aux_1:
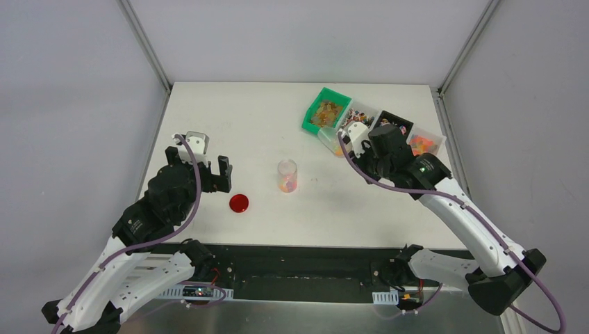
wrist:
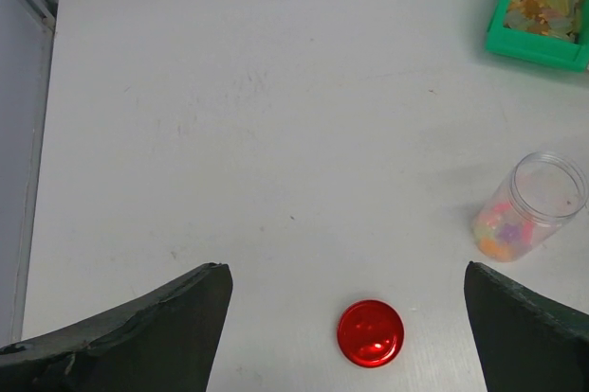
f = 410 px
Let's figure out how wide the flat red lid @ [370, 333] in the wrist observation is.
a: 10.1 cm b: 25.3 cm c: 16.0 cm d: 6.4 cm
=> d
